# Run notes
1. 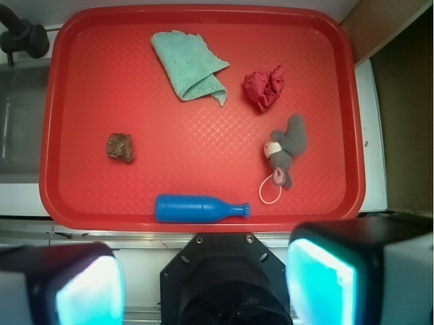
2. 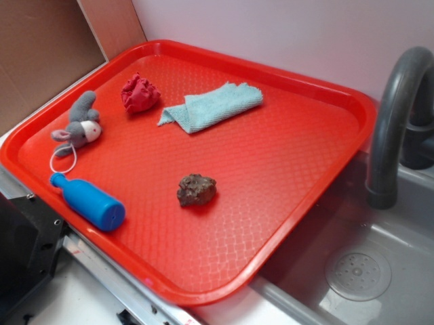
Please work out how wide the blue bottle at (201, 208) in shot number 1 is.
32 millimeters.
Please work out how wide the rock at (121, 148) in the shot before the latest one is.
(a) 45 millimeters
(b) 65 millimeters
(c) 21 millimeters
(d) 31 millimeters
d
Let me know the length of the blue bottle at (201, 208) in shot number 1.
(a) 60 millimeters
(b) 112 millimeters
b
